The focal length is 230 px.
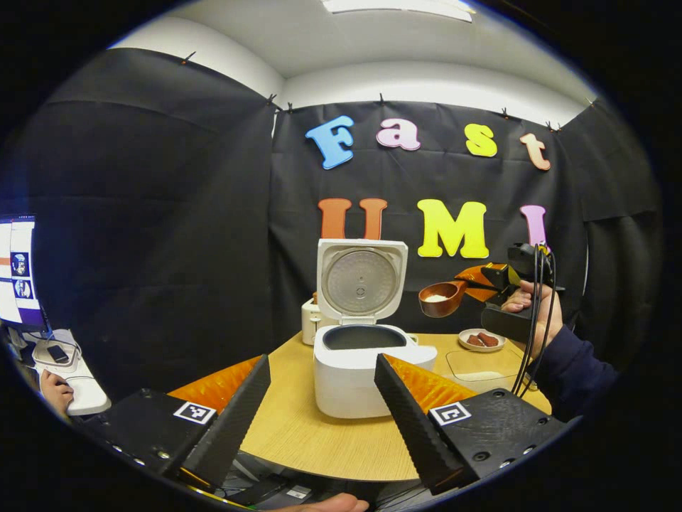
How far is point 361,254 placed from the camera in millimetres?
534

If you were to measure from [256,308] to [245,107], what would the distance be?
109.2cm

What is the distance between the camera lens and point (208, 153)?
697 mm

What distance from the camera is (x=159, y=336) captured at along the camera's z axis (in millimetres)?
556

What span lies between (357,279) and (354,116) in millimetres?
995

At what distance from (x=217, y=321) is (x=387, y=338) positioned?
654 mm

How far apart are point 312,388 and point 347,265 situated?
34.9cm

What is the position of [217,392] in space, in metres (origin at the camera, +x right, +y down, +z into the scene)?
(-0.061, 0.077, 0.081)

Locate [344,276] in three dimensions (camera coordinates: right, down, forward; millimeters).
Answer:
(10, 58, 550)

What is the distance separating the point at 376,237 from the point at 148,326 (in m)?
0.989

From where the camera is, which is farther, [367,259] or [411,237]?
[411,237]

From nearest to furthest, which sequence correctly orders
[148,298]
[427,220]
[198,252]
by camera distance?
[148,298]
[198,252]
[427,220]

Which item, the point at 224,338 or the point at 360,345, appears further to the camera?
the point at 224,338

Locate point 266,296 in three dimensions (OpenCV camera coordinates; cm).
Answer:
(-33.9, 20.9, 98.5)

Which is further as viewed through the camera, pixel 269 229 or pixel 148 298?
pixel 269 229

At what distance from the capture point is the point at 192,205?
676mm

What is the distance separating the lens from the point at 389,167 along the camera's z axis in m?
0.968

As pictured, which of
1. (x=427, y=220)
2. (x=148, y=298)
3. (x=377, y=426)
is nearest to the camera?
(x=377, y=426)

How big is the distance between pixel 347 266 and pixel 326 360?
0.274 metres

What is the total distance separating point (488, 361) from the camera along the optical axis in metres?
0.514

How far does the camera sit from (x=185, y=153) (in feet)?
2.001

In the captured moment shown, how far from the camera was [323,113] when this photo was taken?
3.297ft

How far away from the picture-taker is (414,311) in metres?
0.936
